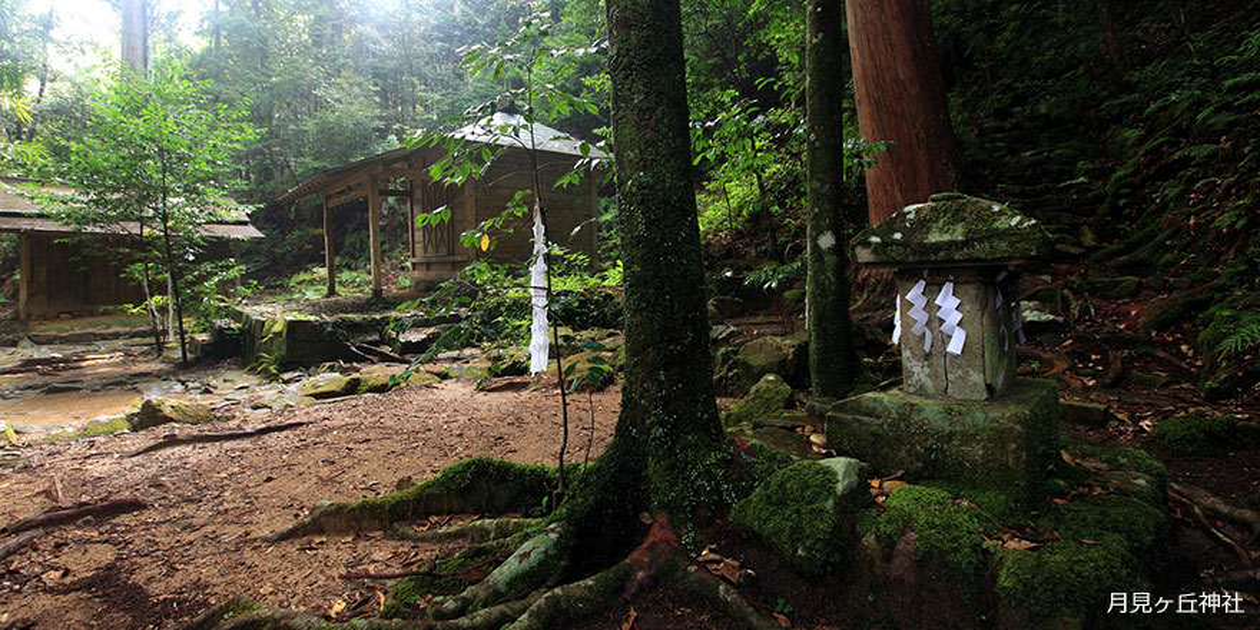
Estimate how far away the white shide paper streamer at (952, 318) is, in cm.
252.7
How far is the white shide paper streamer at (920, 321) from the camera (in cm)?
263.3
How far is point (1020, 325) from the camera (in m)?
2.764
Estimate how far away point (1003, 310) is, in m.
2.598
